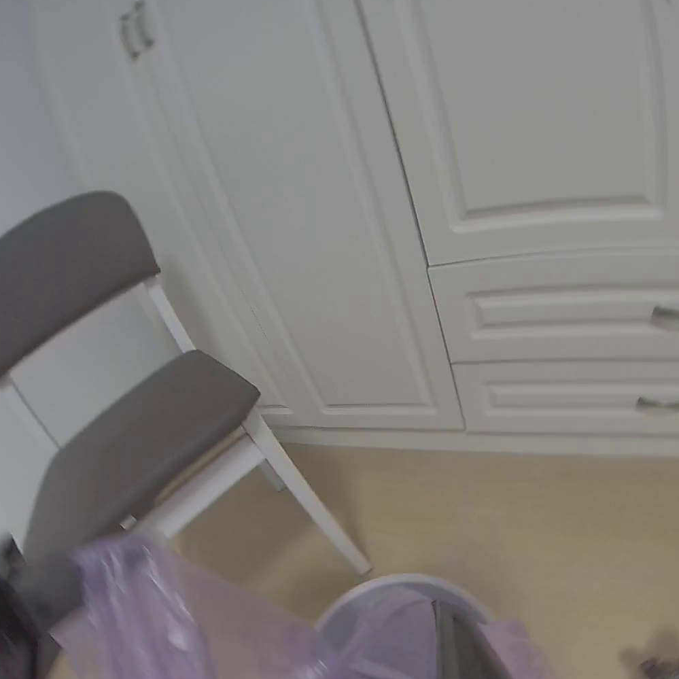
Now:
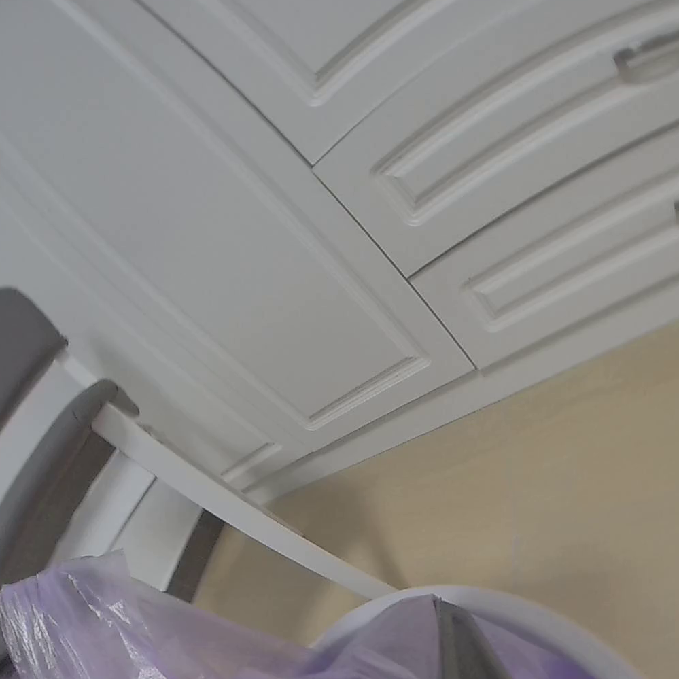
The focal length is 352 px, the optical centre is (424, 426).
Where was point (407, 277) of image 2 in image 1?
[451, 362]
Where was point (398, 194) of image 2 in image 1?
[474, 315]
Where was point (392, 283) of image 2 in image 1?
[439, 360]
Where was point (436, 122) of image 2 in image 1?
[523, 288]
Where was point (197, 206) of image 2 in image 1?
[327, 235]
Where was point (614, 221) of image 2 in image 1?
[596, 391]
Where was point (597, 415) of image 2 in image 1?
[527, 497]
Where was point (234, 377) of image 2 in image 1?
[284, 353]
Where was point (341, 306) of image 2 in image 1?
[396, 354]
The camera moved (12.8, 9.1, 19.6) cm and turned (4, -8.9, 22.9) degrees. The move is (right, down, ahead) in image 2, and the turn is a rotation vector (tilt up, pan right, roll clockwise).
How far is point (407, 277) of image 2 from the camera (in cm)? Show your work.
In image 1: (451, 362)
Lens distortion: too large to triangulate
Estimated depth ≈ 44.7 cm
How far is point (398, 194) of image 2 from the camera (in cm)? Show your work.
In image 1: (474, 315)
Lens distortion: too large to triangulate
Estimated depth ≈ 36.8 cm
